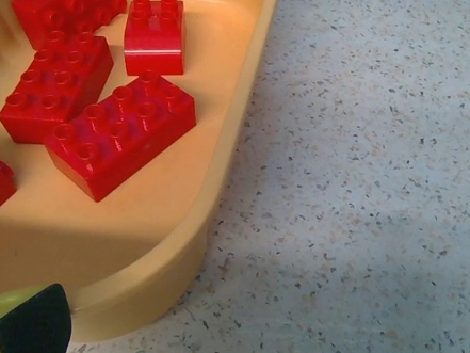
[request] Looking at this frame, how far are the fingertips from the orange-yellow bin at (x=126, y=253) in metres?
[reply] Around 0.096 metres.
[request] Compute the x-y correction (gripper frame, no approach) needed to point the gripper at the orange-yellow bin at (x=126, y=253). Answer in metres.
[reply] Left by 0.058 metres and down by 0.040 metres.
